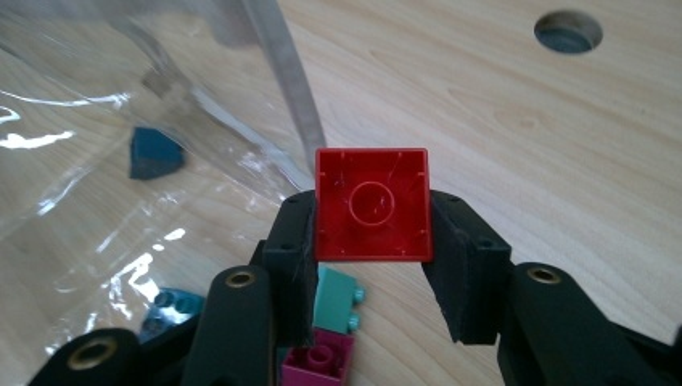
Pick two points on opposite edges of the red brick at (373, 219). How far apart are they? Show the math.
True size ≈ 3.1 cm
Endpoints: (373, 148), (373, 259)
Size in pixels = 259 - 148 = 111 px
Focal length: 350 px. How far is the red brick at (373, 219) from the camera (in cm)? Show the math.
Distance from the camera = focal length × true size / size in pixels = 350 × 3.1 / 111 = 9.8 cm
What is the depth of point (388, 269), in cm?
21.9
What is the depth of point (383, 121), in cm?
26.5
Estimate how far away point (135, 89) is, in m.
0.315
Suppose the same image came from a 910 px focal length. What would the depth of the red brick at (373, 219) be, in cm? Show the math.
Distance from the camera = focal length × true size / size in pixels = 910 × 3.1 / 111 = 25.4 cm
